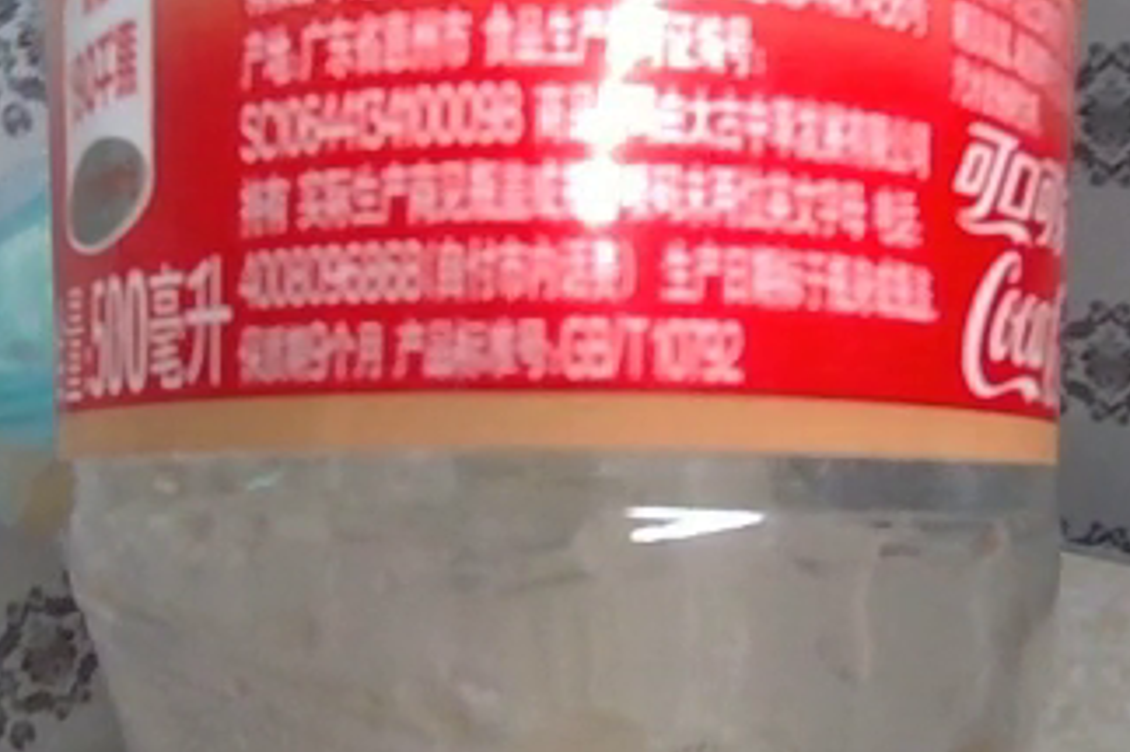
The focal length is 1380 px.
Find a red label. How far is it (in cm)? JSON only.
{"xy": [565, 15], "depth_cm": 5.7}
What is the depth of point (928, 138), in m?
0.06
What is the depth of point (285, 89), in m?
0.06
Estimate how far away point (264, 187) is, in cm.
6.0
